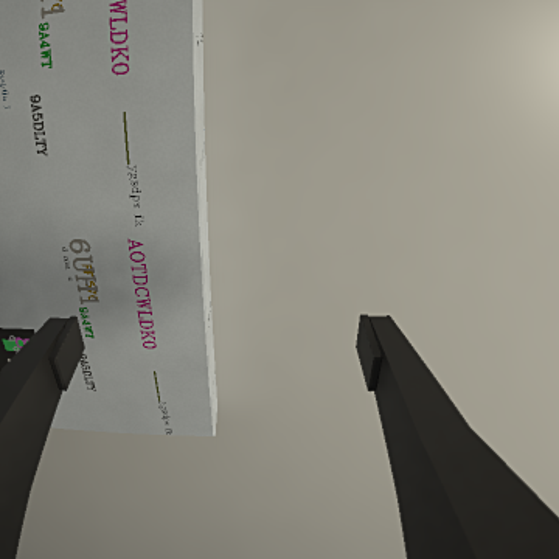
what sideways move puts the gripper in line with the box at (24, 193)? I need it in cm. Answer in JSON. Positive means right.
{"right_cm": -7}
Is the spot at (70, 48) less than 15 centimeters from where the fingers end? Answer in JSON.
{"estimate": true}
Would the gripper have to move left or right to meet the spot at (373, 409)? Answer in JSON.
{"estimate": "right"}
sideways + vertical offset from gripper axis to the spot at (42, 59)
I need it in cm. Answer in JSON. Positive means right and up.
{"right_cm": -5, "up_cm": 6}
